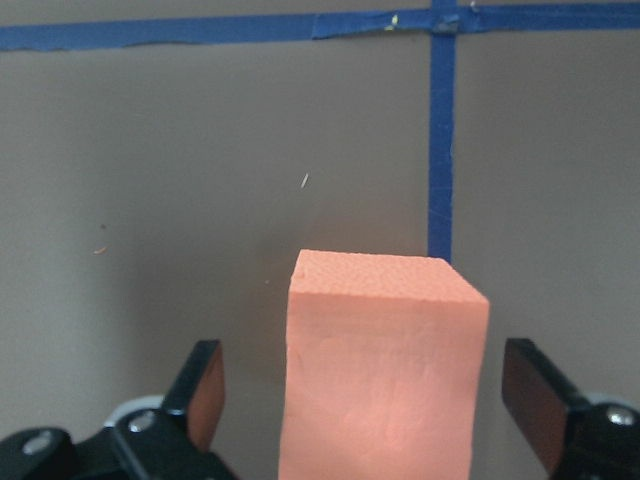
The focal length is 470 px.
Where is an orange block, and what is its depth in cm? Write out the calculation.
Location: (387, 329)
Opposite edges: (287, 364), (478, 376)
Span in the image = √((478 − 287)² + (376 − 364)²) = 191 px
Real span ≈ 5.7 cm
Depth = focal length × real span ÷ span in the image = 470 × 5.7 ÷ 191 = 14.0 cm
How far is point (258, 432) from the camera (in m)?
0.207
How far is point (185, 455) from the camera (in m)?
0.083
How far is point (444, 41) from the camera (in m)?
0.180
